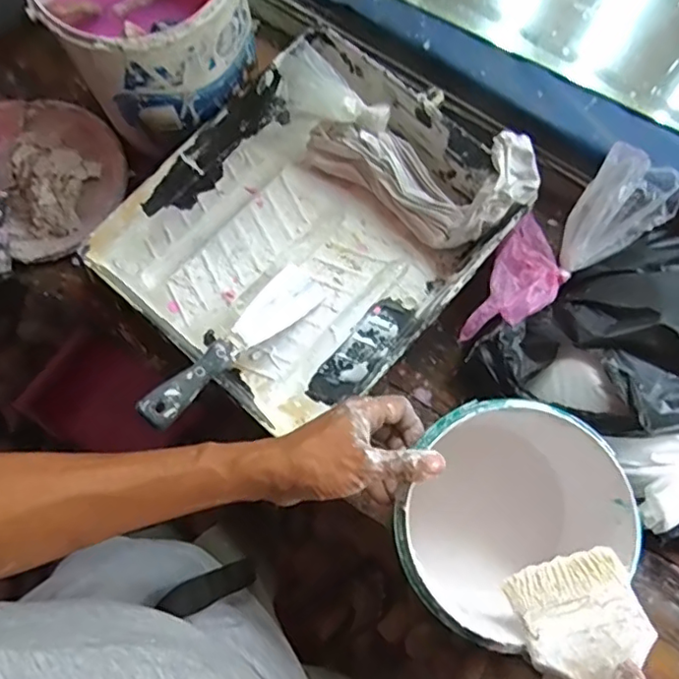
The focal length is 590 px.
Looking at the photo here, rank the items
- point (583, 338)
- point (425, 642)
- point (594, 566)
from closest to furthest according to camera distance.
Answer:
point (594, 566), point (583, 338), point (425, 642)

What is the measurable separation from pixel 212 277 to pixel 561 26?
91.9 cm

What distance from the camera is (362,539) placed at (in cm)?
123.5

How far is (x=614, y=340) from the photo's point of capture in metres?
0.513

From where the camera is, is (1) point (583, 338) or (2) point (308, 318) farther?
(2) point (308, 318)

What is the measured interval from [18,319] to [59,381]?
0.704 ft

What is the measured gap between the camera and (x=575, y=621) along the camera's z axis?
0.380 m

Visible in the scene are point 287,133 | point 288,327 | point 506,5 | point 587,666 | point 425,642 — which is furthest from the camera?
point 425,642

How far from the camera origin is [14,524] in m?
0.318

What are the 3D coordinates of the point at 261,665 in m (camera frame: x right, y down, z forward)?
(-0.054, 0.225, 0.405)

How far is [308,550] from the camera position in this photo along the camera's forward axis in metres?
1.238

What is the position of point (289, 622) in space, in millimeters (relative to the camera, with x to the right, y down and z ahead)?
(-101, 574, 1191)

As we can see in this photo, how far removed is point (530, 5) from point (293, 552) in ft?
3.836

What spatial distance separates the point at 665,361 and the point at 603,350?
0.050m

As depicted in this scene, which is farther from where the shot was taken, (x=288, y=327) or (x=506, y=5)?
(x=506, y=5)

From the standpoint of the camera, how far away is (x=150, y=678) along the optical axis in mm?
283

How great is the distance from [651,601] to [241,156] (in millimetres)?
600

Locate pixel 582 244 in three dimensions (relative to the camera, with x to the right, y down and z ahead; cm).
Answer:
(22.6, -8.8, 54.7)

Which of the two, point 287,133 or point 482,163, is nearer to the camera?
point 482,163

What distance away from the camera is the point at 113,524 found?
1.159ft

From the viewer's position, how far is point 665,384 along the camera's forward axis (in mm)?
506

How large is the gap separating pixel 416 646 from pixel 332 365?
91.8 cm

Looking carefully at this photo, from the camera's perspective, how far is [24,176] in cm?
63.4
